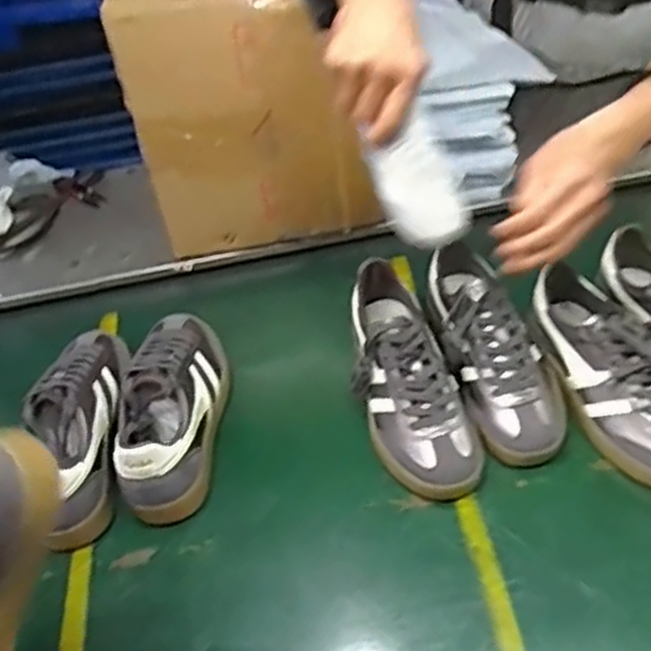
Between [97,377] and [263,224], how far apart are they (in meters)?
0.273

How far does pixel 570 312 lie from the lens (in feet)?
2.649

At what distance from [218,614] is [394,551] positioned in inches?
6.12

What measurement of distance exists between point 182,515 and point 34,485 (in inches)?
10.09

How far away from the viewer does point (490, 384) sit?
28.14 inches

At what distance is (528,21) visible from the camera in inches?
40.74

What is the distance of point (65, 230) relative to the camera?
106.0 cm

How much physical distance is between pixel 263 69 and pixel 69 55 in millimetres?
1111

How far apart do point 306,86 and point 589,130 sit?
0.306 meters

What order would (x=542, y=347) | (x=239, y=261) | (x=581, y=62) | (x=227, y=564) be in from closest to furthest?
1. (x=227, y=564)
2. (x=542, y=347)
3. (x=239, y=261)
4. (x=581, y=62)

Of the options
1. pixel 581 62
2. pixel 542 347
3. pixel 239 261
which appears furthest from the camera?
pixel 581 62

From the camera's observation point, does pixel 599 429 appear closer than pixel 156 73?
Yes

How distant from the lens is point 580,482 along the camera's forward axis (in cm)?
69.2

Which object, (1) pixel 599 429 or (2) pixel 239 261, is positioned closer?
(1) pixel 599 429

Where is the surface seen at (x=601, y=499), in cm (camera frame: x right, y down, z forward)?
(25.3, 15.9, 69.0)

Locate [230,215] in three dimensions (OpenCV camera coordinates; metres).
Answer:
(-0.107, -0.126, 0.918)

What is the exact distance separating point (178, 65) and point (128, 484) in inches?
16.20

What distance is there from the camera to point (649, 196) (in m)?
0.927

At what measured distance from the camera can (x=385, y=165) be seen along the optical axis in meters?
0.660

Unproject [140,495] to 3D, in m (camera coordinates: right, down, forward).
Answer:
(-0.160, 0.149, 0.690)

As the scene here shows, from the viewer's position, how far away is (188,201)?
2.952 feet

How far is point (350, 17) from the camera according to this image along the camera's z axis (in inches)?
24.40
